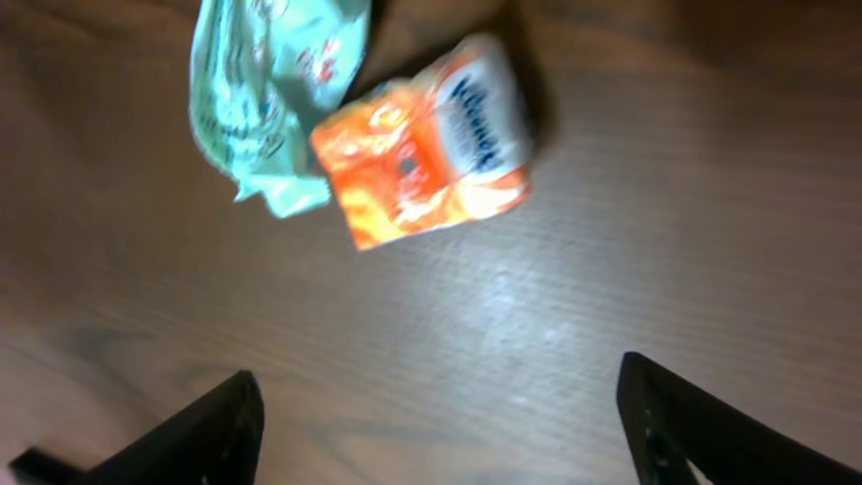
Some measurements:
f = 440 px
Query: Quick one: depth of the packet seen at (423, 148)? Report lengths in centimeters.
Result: About 14.3 centimeters.
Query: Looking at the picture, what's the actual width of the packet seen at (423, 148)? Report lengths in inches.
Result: About 2.0 inches.
